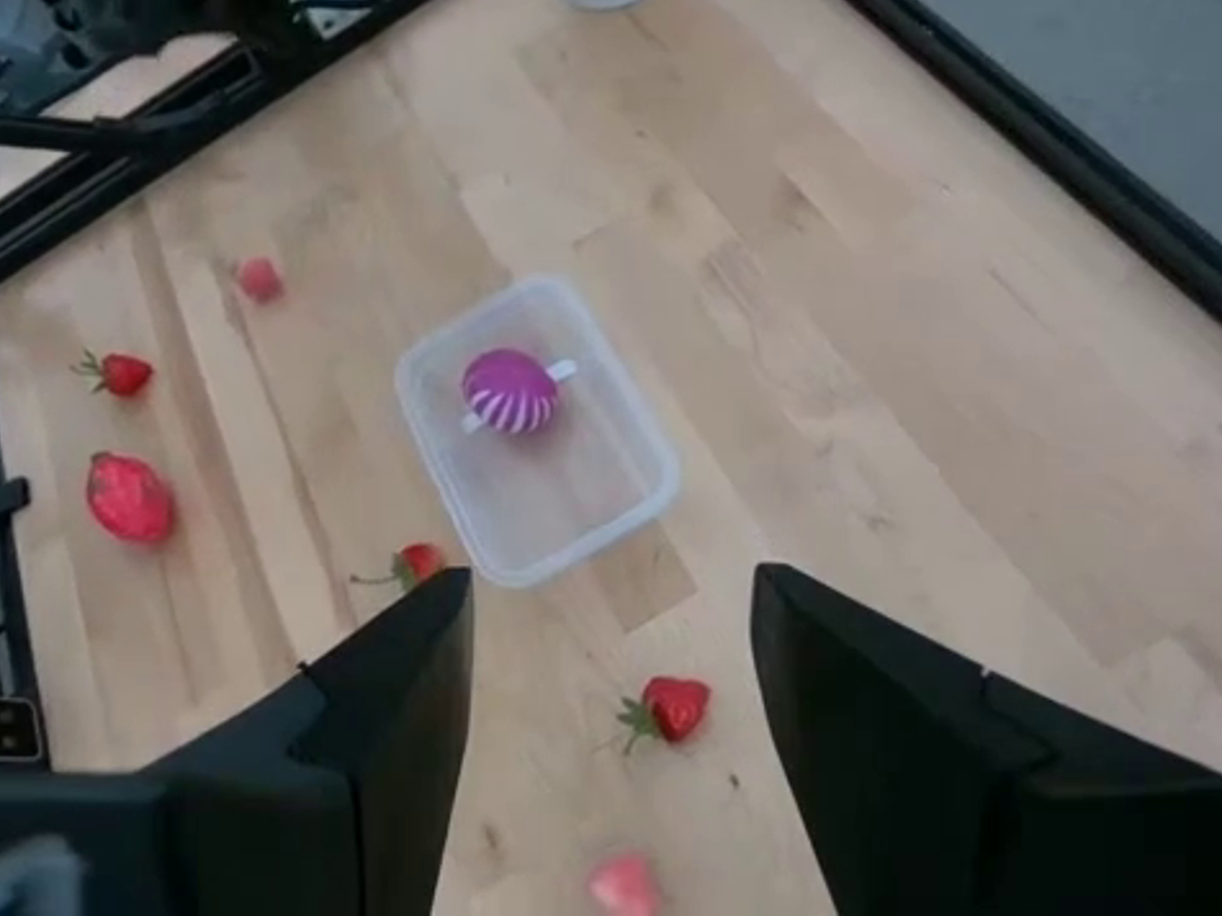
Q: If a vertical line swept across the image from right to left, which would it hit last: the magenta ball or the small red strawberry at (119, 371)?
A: the small red strawberry
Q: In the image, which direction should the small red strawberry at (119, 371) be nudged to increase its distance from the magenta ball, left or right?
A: left
